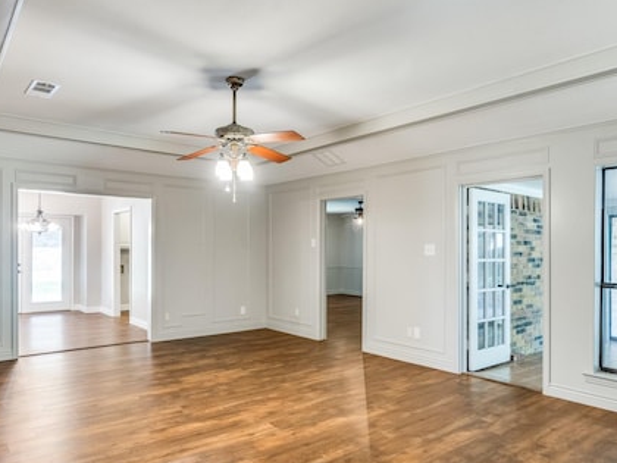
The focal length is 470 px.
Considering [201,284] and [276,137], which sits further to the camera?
[201,284]

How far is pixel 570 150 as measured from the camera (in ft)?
14.2

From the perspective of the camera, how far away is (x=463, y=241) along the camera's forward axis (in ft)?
17.1

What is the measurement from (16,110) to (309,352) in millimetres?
4292

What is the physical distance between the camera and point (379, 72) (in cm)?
359

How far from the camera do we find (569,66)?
11.3 feet

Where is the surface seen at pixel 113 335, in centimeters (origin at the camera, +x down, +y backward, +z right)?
(163, -708, -303)

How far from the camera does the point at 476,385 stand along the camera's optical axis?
4720mm

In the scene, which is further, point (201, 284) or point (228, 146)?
point (201, 284)

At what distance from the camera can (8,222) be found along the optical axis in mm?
5527

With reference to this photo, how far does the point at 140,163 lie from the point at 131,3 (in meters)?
3.83

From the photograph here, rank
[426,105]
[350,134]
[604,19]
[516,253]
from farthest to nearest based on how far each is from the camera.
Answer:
1. [516,253]
2. [350,134]
3. [426,105]
4. [604,19]

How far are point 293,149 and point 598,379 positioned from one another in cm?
398

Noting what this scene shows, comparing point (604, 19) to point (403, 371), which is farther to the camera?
point (403, 371)

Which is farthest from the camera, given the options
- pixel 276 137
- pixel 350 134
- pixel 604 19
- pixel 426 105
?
pixel 350 134

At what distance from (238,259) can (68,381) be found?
11.3 ft

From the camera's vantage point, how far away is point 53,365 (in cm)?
525

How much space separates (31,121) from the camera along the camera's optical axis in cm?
467

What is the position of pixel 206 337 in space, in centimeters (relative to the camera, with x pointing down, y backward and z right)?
(163, -706, -158)

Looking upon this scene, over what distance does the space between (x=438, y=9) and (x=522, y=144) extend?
246 centimetres

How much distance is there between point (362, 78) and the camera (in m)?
3.70

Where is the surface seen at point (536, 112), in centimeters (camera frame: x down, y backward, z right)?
(-101, -412, 194)

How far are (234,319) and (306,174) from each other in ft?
8.66
